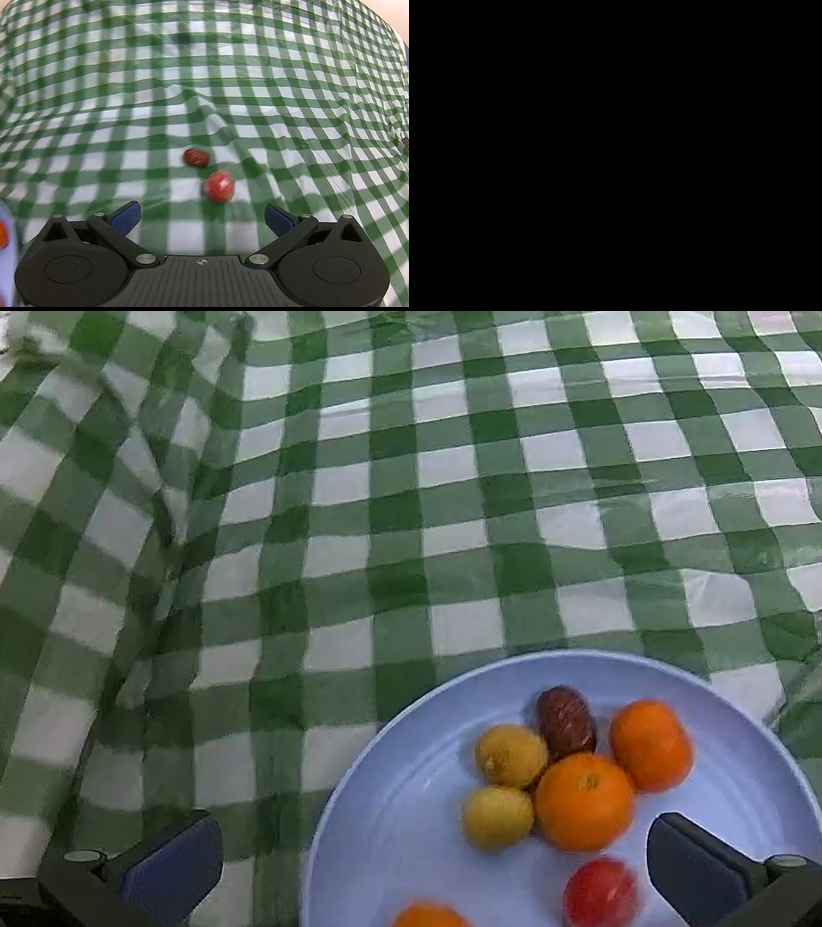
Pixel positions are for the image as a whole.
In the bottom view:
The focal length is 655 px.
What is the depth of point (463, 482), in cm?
35.7
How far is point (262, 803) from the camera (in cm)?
27.8
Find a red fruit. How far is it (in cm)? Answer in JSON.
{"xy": [600, 898], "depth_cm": 21.1}
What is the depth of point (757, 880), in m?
0.10
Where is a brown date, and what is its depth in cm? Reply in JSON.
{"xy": [567, 721], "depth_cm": 25.7}
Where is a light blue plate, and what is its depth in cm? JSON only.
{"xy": [750, 741], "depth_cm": 23.9}
